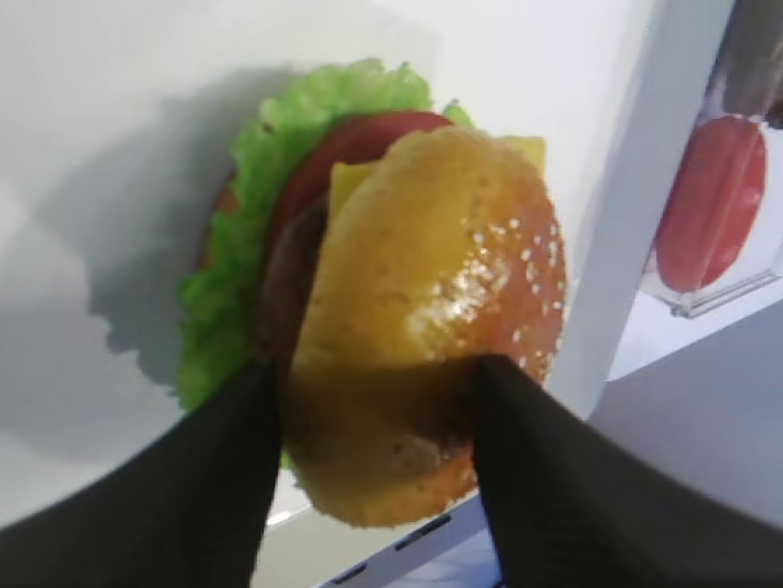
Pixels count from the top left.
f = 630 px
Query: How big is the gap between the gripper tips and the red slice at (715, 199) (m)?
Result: 0.220 meters
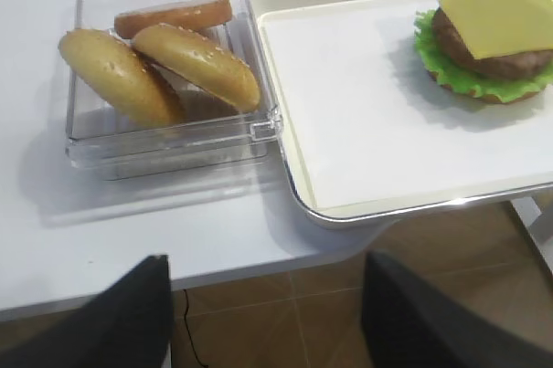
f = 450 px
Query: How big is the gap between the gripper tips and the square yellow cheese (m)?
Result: 0.273 meters
